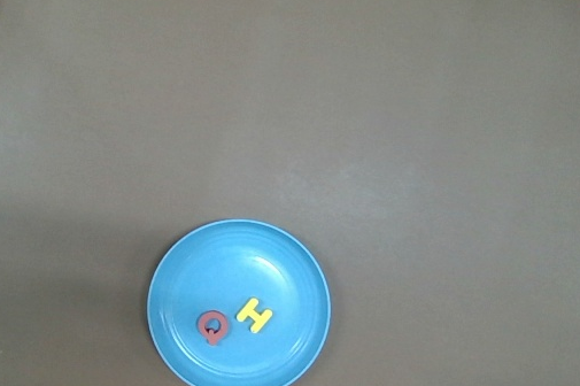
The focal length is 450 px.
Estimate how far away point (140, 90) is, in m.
0.486
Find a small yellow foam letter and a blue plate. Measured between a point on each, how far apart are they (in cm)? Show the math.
Small yellow foam letter: at (260, 318), depth ≈ 49.1 cm
Blue plate: at (239, 295), depth ≈ 49.5 cm
Offset across the image ≈ 3.4 cm
Depth offset = 49.5 − 49.1 = 0.4 cm
Straight-line distance = √(offset across the image² + depth offset²) = √(3.4² + 0.4²) = 3.4 cm
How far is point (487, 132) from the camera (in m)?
0.489
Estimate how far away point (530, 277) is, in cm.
49.9
